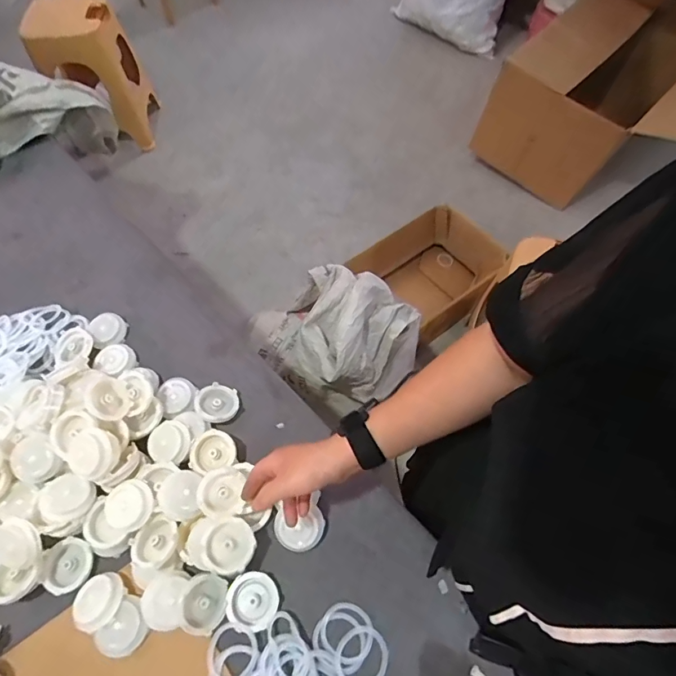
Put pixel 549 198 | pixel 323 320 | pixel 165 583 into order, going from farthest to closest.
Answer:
pixel 549 198
pixel 323 320
pixel 165 583

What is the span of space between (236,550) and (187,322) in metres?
0.35

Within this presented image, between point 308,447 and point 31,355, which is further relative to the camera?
point 31,355

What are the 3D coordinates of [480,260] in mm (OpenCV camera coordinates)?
(534, -290, 1636)

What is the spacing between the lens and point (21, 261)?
2.533ft

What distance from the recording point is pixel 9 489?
55.1cm

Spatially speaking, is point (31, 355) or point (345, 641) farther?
point (31, 355)

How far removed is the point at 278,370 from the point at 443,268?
3.013ft

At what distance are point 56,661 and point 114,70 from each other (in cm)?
204.5

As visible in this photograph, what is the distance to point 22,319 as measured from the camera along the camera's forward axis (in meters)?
0.69

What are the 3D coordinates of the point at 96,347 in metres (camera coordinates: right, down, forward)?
(-0.369, 0.015, 0.669)

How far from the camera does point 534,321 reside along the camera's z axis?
0.31 meters

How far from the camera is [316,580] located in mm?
519

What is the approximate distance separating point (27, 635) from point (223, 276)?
1360mm

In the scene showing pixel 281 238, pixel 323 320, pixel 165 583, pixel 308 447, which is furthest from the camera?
pixel 281 238

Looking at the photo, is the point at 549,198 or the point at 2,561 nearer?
the point at 2,561

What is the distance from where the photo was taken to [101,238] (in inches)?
30.35

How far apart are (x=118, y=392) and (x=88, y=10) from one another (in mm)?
1839

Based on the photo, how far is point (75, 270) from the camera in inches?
29.86

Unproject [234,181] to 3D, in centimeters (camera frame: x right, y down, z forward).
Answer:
(-43.1, -65.1, 182.3)

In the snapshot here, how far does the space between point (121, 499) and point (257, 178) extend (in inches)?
64.21

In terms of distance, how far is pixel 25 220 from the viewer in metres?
0.80

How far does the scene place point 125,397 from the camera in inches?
23.04
